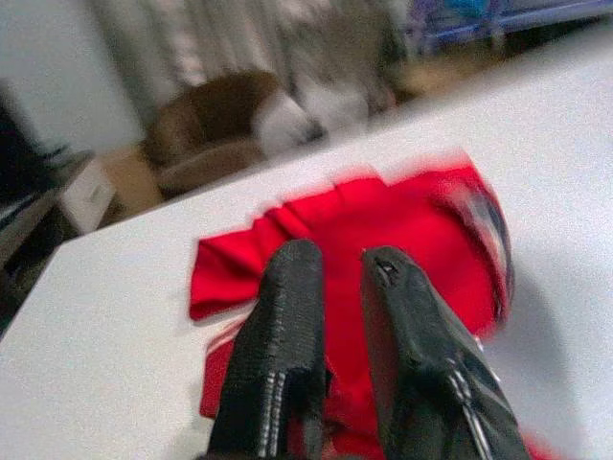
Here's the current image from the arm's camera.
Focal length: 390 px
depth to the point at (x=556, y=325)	10 inches
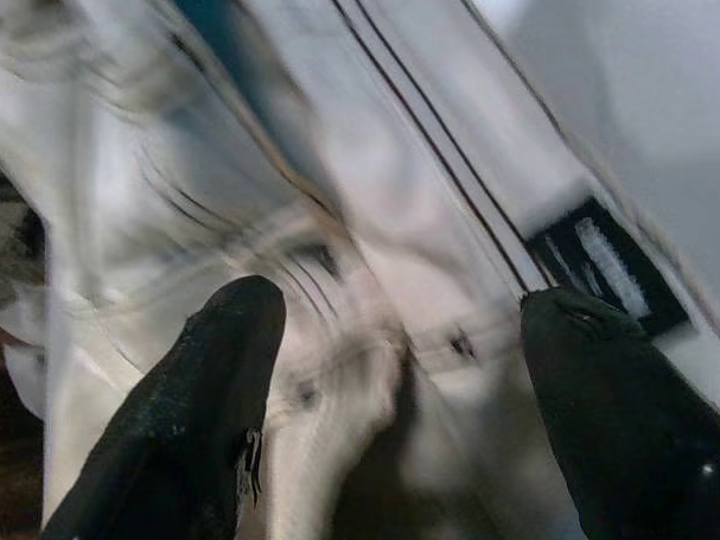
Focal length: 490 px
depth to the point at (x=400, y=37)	5 inches
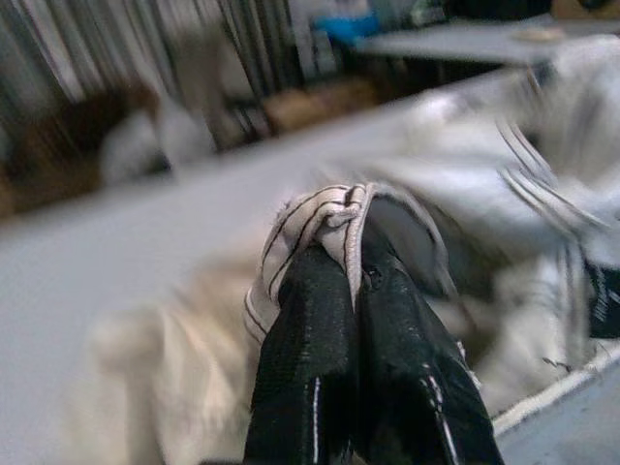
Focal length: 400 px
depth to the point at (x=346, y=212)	3 inches
